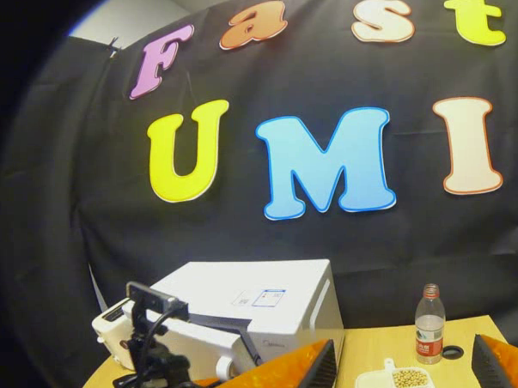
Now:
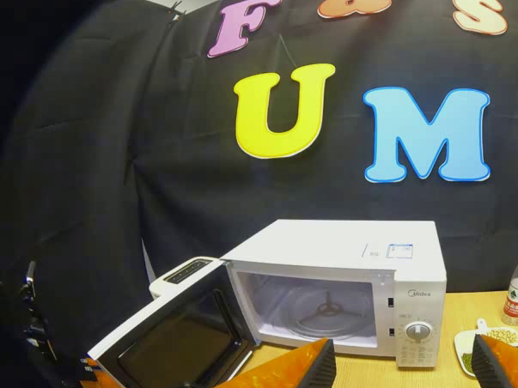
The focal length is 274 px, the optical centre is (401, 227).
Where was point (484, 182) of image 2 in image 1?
[390, 209]
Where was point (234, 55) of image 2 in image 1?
[151, 95]
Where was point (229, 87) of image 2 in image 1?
[144, 131]
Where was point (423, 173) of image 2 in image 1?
[322, 207]
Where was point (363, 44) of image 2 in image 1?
[259, 72]
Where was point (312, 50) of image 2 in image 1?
[213, 85]
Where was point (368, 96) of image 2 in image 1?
[260, 129]
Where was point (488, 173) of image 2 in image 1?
[394, 199]
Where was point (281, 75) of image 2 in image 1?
[184, 115]
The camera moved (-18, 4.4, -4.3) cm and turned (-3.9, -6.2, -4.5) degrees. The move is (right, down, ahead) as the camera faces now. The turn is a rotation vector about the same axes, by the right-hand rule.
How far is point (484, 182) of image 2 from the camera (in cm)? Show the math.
Same point in image 1: (390, 209)
Lens distortion: too large to triangulate
Depth by eye ≈ 71.1 cm
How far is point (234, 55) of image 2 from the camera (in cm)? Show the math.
Same point in image 1: (151, 95)
Lens distortion: too large to triangulate
Depth by eye ≈ 57.5 cm
